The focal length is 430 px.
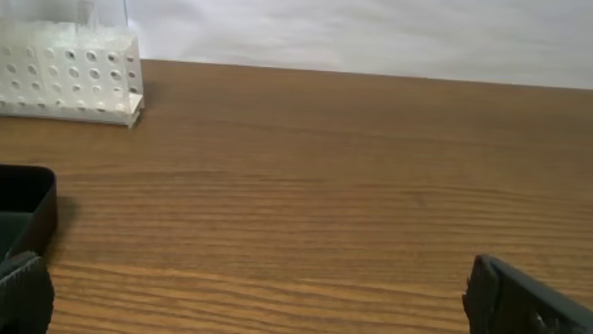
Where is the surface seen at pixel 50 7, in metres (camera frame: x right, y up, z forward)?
(-0.343, 0.223, 0.560)

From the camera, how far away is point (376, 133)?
50.1 centimetres

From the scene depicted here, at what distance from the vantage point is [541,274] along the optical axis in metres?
0.352

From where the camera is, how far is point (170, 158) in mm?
421

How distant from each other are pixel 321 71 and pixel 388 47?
3.90 inches

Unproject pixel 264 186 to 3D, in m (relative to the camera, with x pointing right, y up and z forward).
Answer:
(-0.031, -0.017, 0.402)

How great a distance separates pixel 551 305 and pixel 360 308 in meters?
0.238

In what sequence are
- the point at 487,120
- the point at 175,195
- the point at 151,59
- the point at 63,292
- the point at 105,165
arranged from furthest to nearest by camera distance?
1. the point at 151,59
2. the point at 487,120
3. the point at 105,165
4. the point at 175,195
5. the point at 63,292

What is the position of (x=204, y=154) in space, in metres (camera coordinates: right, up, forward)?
(-0.095, 0.013, 0.433)

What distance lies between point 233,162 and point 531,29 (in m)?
0.461

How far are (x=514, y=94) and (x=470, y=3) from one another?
14.3cm

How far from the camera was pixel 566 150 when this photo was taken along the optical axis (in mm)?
511

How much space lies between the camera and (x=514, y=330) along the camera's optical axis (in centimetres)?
8.6

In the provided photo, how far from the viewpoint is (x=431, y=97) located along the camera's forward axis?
0.589 meters

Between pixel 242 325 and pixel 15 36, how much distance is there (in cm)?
36.9

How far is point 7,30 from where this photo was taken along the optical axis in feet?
1.370

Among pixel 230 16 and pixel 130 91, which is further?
pixel 230 16

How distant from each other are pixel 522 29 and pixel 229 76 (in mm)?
405

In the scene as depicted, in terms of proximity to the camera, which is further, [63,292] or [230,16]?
[230,16]

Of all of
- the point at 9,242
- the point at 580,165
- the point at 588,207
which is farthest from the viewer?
the point at 580,165

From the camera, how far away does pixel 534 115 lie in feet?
1.897

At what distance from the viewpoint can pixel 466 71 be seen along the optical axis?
642 millimetres

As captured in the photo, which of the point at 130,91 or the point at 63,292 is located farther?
the point at 130,91
